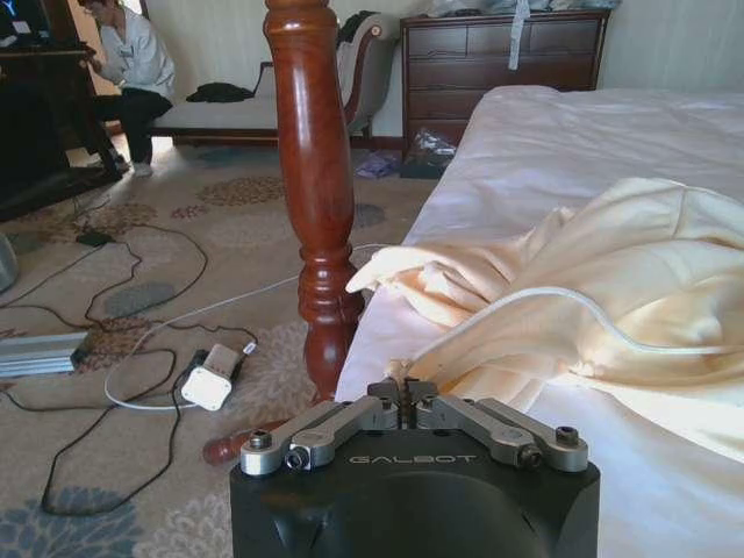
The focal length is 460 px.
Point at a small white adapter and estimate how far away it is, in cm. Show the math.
Pixel: (207, 386)
Edges: (198, 404), (230, 348)
Apparent size = sqrt((230 - 198)^2 + (404 - 348)^2) = 64 px
Physical size: about 16.9 cm
Depth = focal length * physical size / apparent size = 460 * 16.9 / 64 = 121.5 cm
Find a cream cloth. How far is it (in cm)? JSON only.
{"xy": [655, 249], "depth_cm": 26.8}
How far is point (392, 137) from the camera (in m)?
3.54
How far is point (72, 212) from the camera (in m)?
2.50
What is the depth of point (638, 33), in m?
2.88
